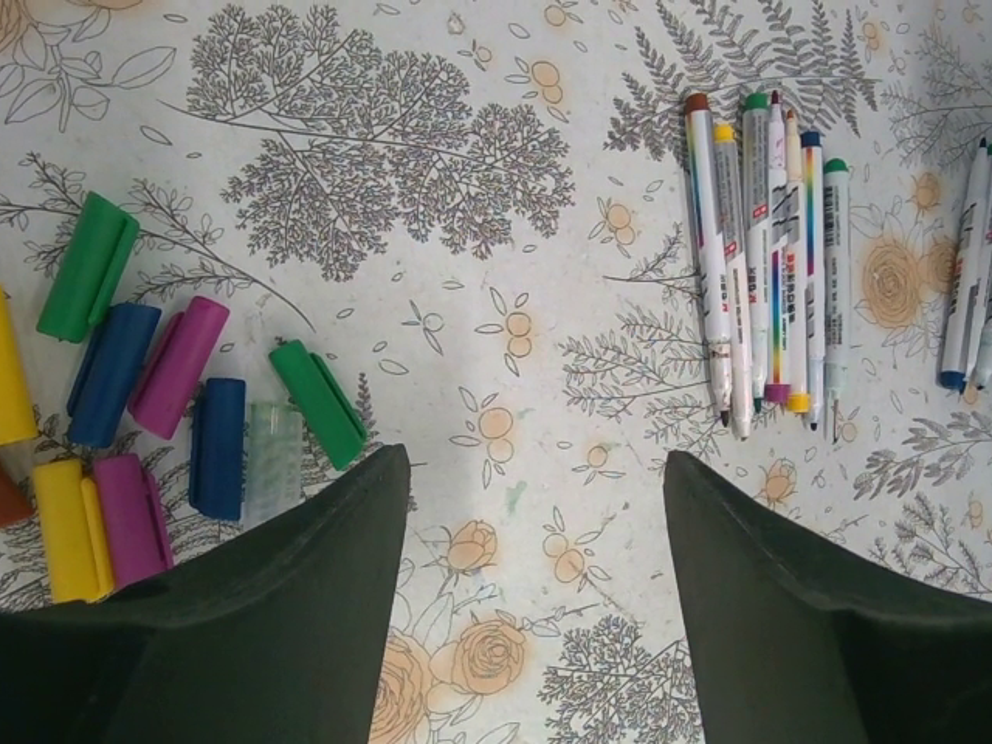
Question: Give the true size of the green cap @ (x=106, y=228) along its longest axis.
[A] 66 millimetres [B] 14 millimetres [C] 39 millimetres [D] 23 millimetres
Answer: [C] 39 millimetres

Question: From the camera, how far is the green cap @ (x=106, y=228)?
[A] 57 millimetres [B] 182 millimetres [C] 327 millimetres [D] 102 millimetres
Answer: [B] 182 millimetres

